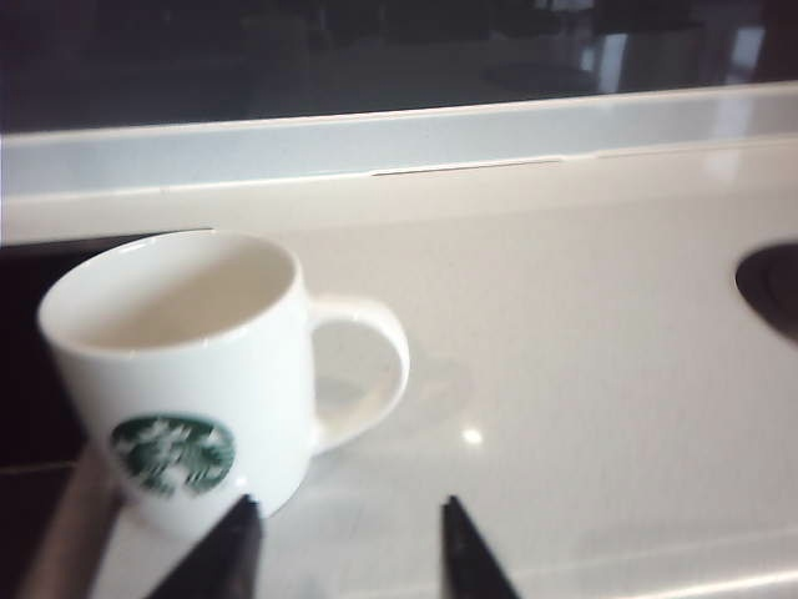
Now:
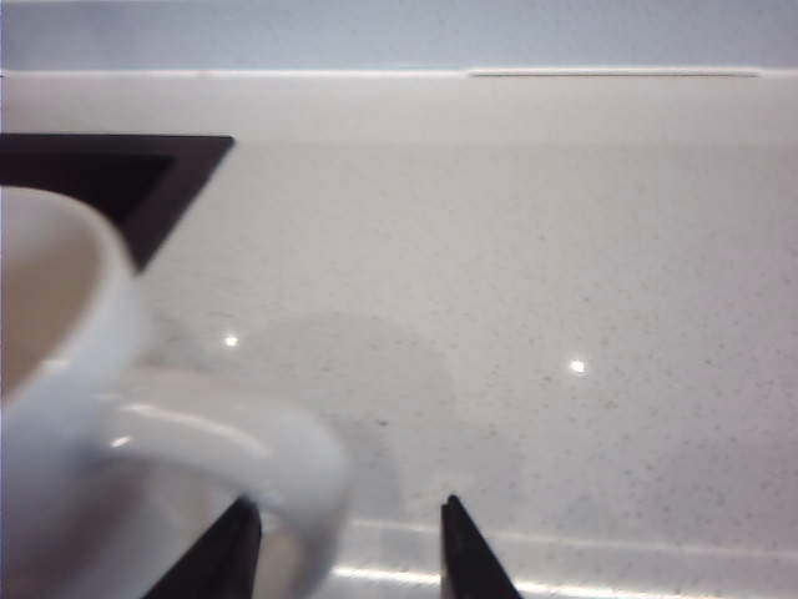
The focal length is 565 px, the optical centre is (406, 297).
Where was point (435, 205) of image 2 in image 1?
[376, 255]
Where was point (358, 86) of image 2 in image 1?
[292, 188]
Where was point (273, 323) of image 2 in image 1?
hidden
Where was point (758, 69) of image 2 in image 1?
[561, 156]
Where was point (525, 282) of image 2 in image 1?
[447, 288]
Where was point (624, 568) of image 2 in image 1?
[535, 401]
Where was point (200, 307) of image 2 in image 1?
hidden
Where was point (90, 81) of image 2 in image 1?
[63, 202]
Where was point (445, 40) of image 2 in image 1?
[353, 152]
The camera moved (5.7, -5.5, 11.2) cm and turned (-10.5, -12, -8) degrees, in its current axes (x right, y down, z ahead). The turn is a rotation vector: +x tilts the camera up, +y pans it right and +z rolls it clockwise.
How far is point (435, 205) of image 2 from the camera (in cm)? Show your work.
Match in image 1: (376, 255)
Lens distortion: small
With the camera's turn undone = (376, 255) rotated by (10.5, 12, 8) degrees = (510, 152)
Parallax in x = 510 − 435 = 75 px
Pixels from centre = 510 − 406 = 104 px
Depth = (focal length × move right − pixels from centre × move ahead) ÷ parallax = (565 × 5.7 − 104 × 11.2) ÷ 75 = (3220.5 − 1164.8) ÷ 75 = 2055.7 ÷ 75 = 27.4 cm
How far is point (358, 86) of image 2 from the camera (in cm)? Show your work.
Match in image 1: (292, 188)
Lens distortion: small
With the camera's turn undone = (292, 188) rotated by (10.5, 12, 8) degrees = (433, 71)
Parallax in x = 433 − 358 = 75 px
Pixels from centre = 433 − 406 = 27 px
Depth = (focal length × move right − pixels from centre × move ahead) ÷ parallax = (565 × 5.7 − 27 × 11.2) ÷ 75 = (3220.5 − 302.4) ÷ 75 = 2918.1 ÷ 75 = 38.9 cm
